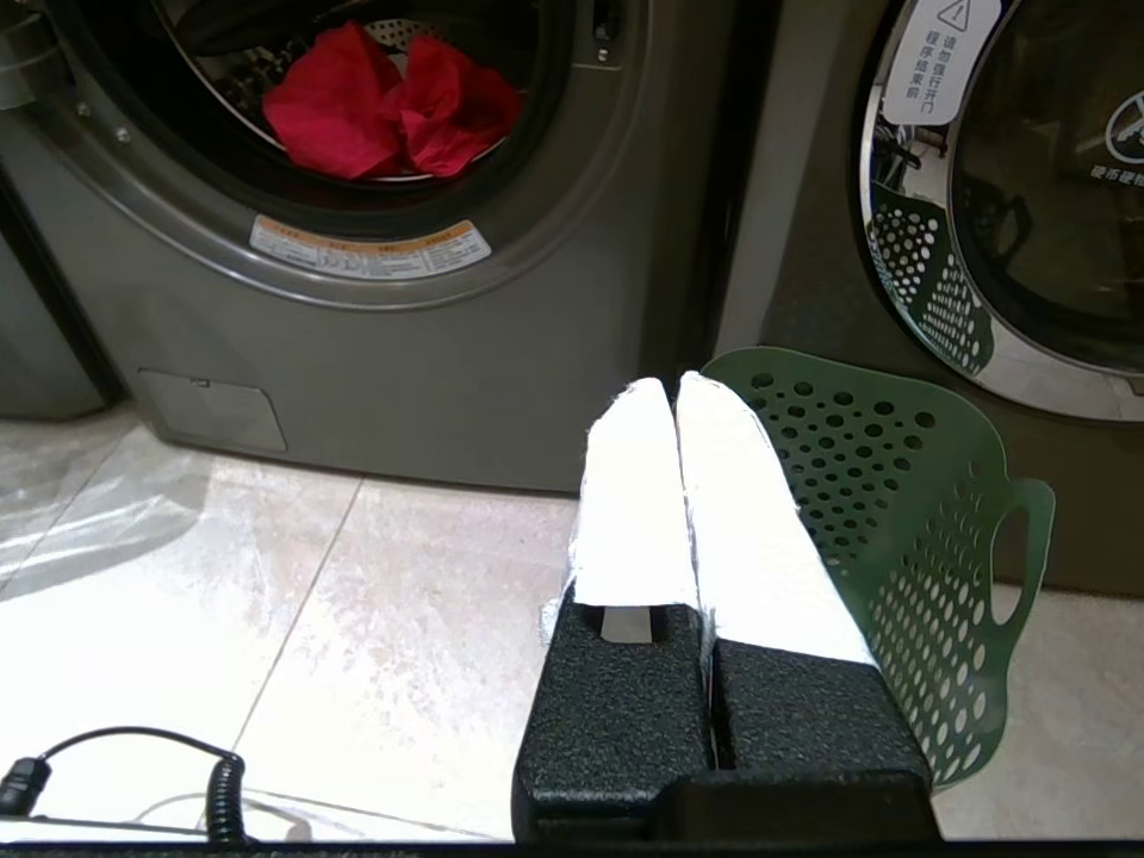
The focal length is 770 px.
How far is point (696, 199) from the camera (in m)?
0.69
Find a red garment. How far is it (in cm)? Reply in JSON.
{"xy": [339, 141], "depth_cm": 78.6}
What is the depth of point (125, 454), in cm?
101.4
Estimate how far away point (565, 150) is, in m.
0.68
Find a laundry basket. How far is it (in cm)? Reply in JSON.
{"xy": [889, 448], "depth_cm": 77.3}
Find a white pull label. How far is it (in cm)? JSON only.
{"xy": [958, 39], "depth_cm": 50.8}
